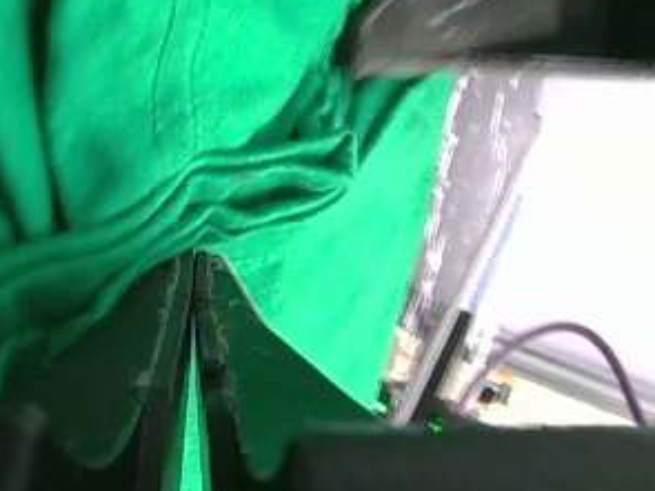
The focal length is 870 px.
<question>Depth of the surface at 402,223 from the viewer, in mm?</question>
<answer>Maybe 246 millimeters.</answer>
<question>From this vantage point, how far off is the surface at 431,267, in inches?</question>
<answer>About 18.1 inches.</answer>
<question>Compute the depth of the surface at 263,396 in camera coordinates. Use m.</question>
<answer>That's 0.088 meters.</answer>
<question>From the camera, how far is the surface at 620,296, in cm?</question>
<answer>The camera is 85.8 centimeters from the surface at 620,296.</answer>
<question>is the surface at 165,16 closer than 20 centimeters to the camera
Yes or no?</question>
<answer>yes</answer>
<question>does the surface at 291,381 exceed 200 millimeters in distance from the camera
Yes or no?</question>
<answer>no</answer>
